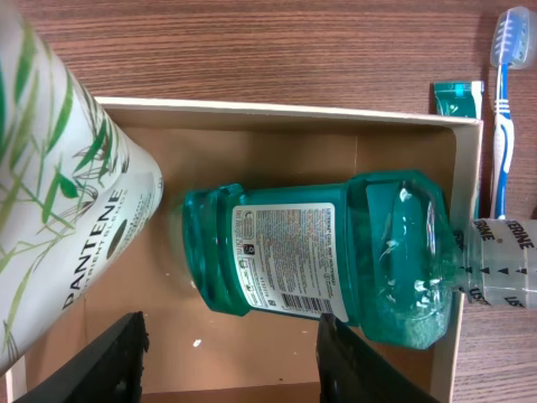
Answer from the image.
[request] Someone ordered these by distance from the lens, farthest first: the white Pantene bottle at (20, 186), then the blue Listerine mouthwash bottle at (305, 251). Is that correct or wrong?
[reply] wrong
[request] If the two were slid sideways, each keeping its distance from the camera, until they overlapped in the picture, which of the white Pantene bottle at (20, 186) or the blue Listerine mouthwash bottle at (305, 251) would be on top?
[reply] the white Pantene bottle
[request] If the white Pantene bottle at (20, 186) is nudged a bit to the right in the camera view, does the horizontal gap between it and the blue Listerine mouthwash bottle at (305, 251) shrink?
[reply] yes
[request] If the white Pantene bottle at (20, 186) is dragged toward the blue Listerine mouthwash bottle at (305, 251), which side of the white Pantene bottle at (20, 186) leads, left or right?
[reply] right
